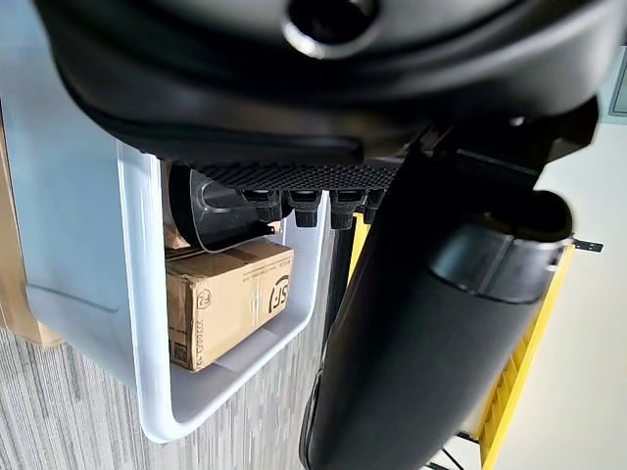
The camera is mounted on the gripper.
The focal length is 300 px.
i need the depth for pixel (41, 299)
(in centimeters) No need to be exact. 40 centimeters
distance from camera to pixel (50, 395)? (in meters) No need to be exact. 0.61 meters
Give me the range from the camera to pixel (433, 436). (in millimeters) 78 millimeters
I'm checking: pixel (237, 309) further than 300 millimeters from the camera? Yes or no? yes
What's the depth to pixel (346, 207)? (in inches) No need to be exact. 5 inches
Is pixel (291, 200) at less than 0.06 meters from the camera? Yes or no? no
